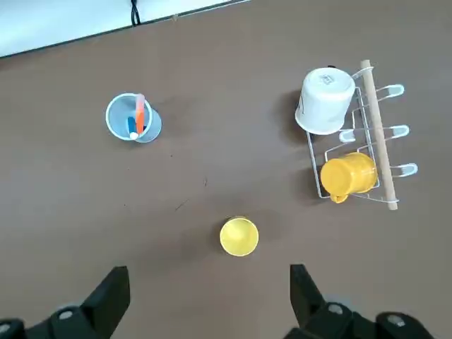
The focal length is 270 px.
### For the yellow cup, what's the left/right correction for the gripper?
right: 3.3 centimeters

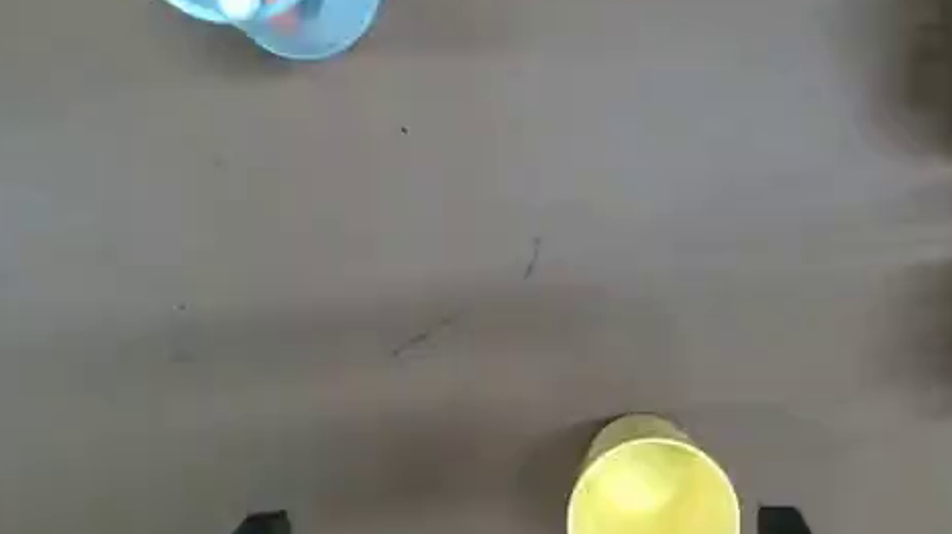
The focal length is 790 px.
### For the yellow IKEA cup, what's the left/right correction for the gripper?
right: 4.7 centimeters

